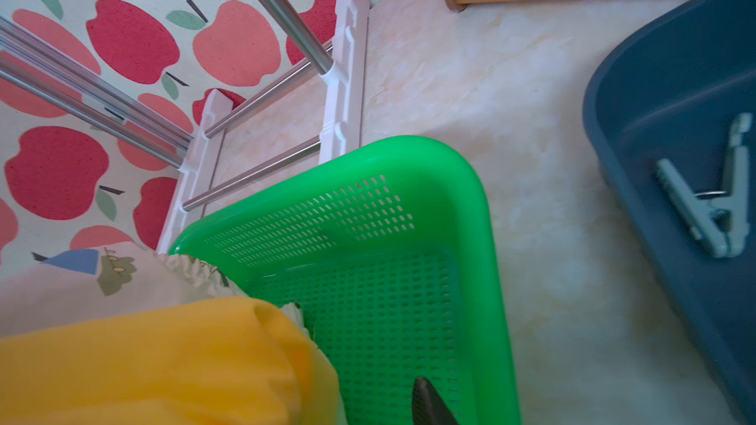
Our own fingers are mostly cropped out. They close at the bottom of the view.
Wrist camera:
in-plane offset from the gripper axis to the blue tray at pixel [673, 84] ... Right 0.198 meters, up 0.087 meters.
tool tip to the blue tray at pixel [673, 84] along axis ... 0.136 meters.
